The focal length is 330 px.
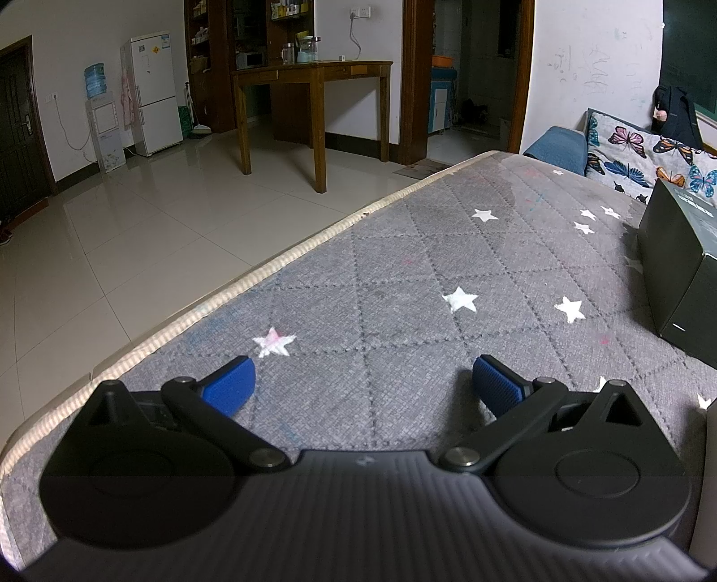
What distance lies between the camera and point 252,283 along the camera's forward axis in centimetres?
21.2

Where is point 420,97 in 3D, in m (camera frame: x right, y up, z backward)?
(0.404, 1.298, -2.124)

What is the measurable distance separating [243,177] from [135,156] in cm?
224.4

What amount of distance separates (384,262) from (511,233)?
0.397 feet

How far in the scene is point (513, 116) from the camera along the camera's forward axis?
67.73 inches

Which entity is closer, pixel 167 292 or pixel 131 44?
pixel 167 292

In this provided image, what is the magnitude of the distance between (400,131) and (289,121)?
3.910 ft

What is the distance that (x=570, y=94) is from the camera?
1.42 m

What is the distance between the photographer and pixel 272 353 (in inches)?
6.54

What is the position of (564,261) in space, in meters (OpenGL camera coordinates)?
(0.161, 0.014, -0.233)

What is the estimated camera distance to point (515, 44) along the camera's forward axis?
2885mm

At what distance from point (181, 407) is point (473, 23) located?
4.54 m

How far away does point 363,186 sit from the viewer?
6.658 feet

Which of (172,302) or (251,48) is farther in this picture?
(251,48)

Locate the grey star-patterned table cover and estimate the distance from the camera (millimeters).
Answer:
[403,278], 216 millimeters

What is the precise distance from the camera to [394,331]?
0.589ft

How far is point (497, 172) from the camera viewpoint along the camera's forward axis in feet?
1.29

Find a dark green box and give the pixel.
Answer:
[680,273]

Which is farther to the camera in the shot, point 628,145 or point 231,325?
point 628,145
